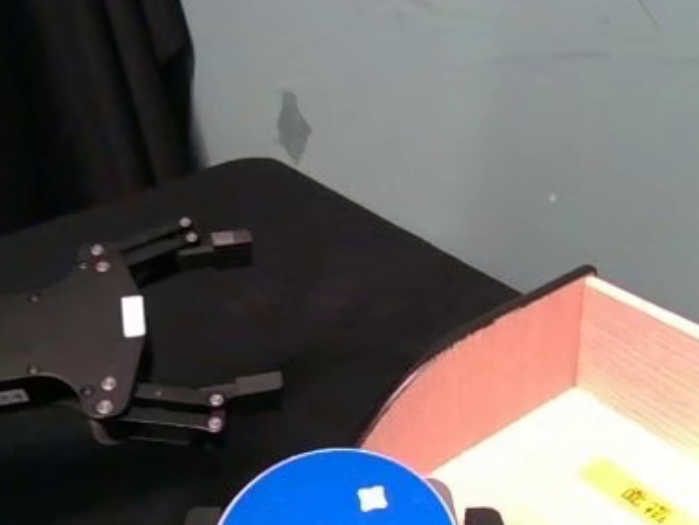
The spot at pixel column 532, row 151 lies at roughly 47.5 centimetres from the camera.
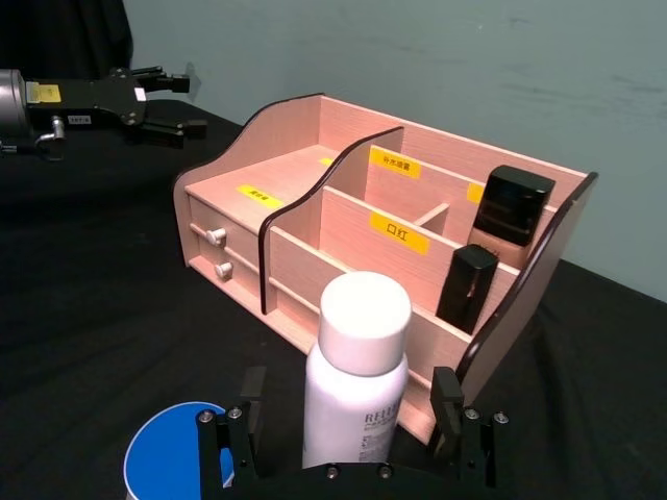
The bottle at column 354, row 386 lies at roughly 15.8 centimetres from the camera.
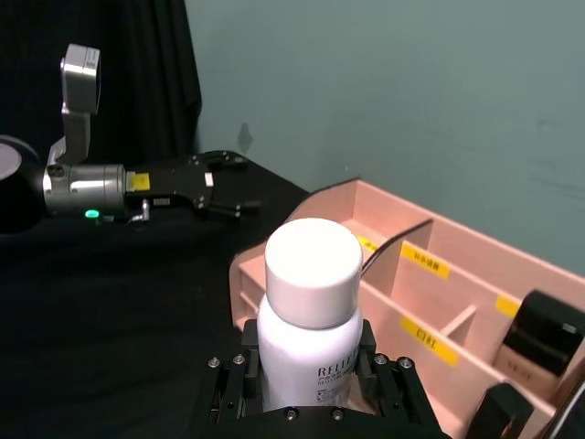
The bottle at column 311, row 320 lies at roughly 12.0 centimetres from the camera.
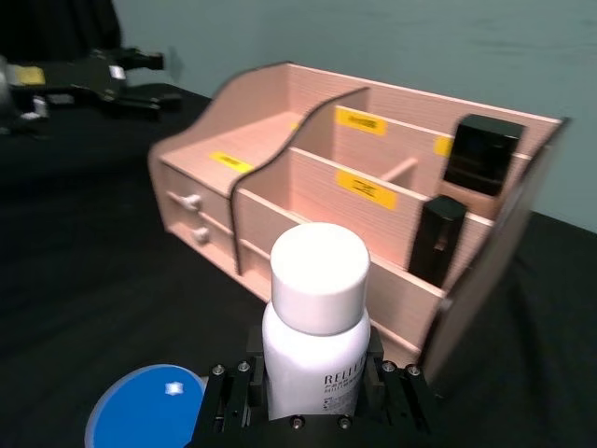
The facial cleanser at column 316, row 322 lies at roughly 11.9 centimetres from the camera.
